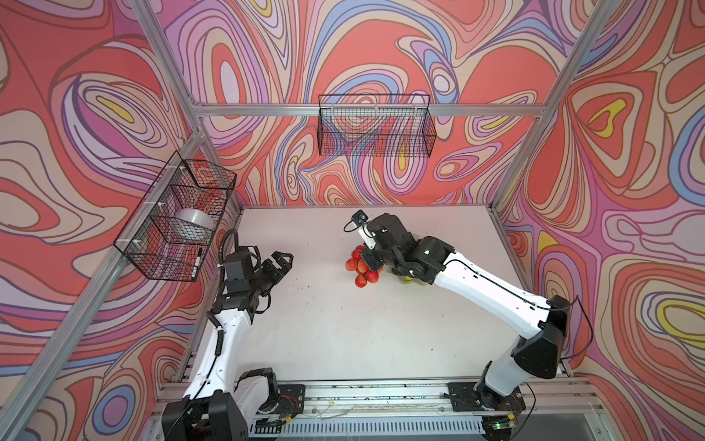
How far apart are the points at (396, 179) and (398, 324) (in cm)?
61.2
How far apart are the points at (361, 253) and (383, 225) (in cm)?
13.6
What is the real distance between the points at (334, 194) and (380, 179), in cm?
22.0
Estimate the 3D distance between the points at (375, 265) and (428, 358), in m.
0.384
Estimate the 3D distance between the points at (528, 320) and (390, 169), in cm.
83.4
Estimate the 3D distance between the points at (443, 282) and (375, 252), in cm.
19.6
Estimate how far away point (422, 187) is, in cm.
121.0
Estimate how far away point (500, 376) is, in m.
0.588
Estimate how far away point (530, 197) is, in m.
1.042
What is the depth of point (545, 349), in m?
0.414
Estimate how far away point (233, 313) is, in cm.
54.8
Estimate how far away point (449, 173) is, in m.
1.158
